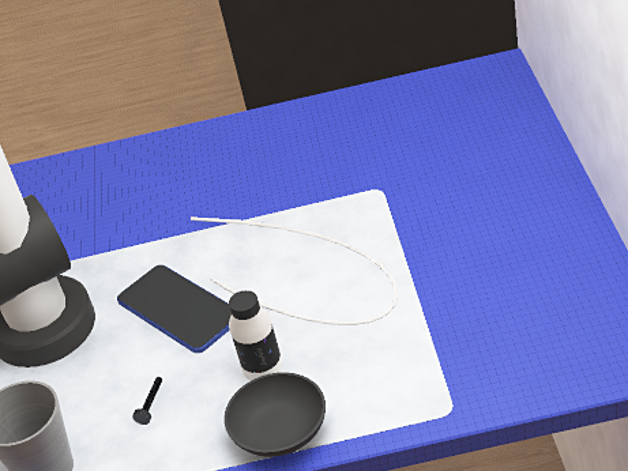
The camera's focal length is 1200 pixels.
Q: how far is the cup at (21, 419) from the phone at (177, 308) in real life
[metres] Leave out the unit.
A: 0.23
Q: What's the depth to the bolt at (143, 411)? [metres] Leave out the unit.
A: 1.24
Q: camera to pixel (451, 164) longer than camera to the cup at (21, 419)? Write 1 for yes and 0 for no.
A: 1
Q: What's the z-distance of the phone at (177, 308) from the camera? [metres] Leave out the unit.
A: 1.37
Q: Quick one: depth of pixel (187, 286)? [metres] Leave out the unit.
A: 1.39
